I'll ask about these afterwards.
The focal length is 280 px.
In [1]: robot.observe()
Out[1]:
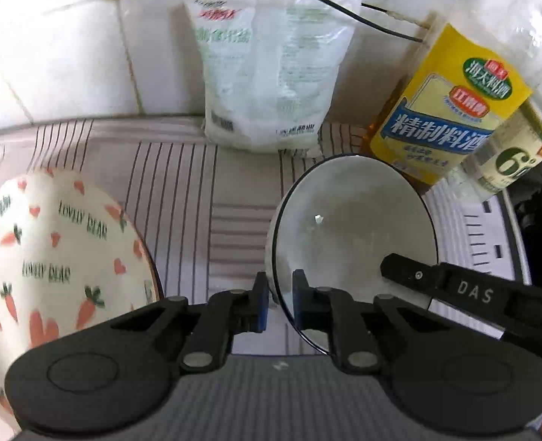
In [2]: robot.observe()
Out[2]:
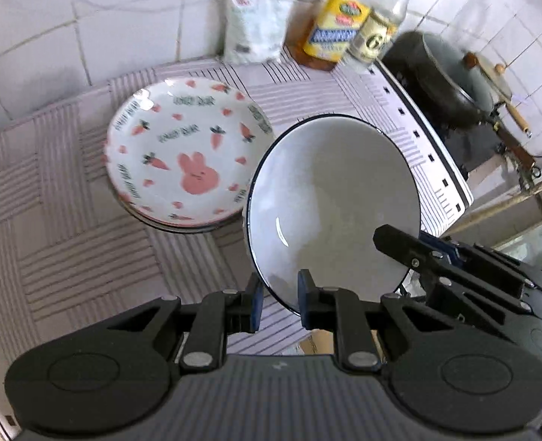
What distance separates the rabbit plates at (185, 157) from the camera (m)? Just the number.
0.334

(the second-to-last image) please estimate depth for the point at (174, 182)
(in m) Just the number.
0.268

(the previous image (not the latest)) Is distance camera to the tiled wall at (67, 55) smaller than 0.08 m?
no

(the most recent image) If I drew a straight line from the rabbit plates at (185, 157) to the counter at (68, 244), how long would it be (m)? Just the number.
0.196

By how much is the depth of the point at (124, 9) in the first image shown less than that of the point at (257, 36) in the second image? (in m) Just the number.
0.197

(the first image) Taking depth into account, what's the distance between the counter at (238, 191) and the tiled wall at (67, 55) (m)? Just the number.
0.245

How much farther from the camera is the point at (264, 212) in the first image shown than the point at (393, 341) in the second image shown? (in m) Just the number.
0.188

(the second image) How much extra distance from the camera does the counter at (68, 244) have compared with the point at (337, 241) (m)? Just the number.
0.098

